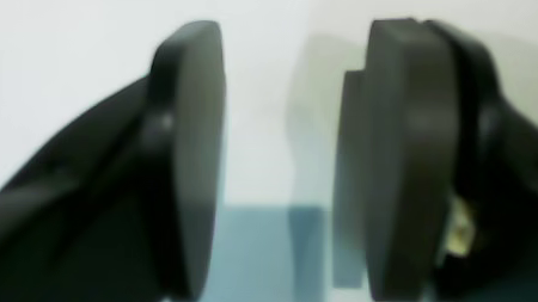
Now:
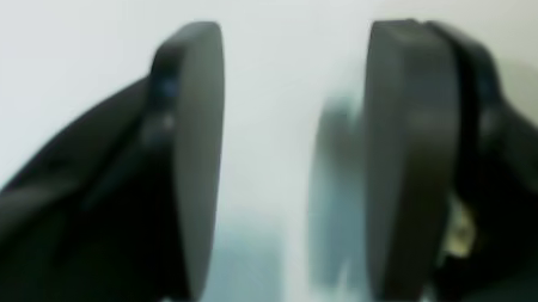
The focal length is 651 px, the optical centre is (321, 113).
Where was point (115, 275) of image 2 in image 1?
on the gripper
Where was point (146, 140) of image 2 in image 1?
on the gripper
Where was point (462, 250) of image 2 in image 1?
on the gripper
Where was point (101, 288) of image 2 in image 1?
on the gripper
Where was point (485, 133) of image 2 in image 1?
on the gripper
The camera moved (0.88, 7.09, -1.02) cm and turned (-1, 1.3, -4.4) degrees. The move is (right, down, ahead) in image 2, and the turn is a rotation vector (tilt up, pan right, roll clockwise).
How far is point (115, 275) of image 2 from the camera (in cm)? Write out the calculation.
Same point in image 1: it moves with the camera, so can't triangulate
Depth: about 8.8 cm
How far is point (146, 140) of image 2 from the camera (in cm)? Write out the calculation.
Same point in image 1: it moves with the camera, so can't triangulate
Depth: about 8.8 cm
